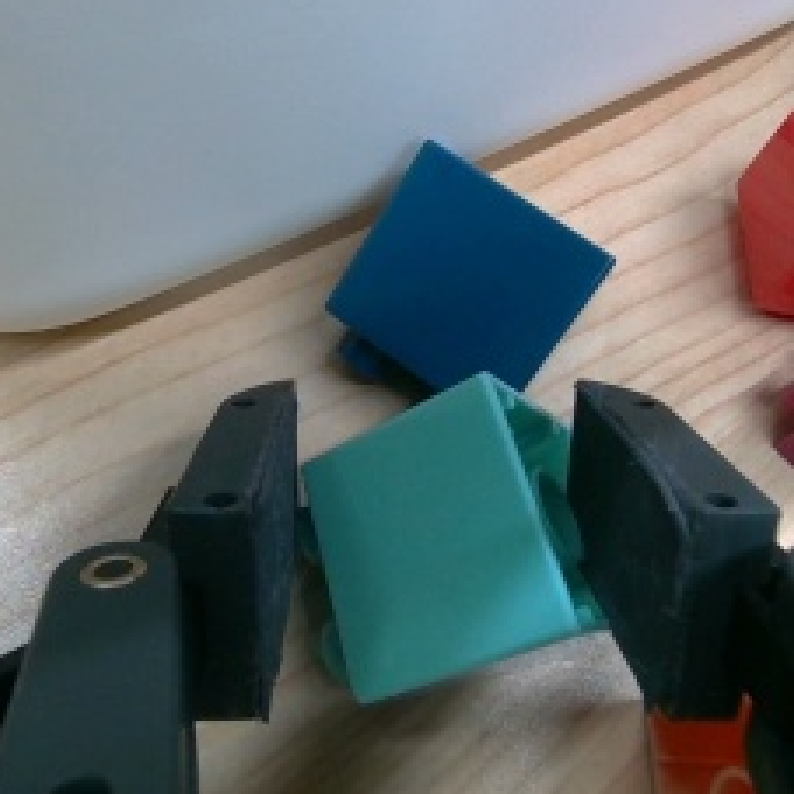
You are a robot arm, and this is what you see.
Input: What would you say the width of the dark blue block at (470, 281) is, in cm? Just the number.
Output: 3.0
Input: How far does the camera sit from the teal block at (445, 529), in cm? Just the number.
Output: 8.1
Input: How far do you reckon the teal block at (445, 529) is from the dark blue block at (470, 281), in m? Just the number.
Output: 0.040
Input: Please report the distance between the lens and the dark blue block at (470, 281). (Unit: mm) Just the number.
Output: 107
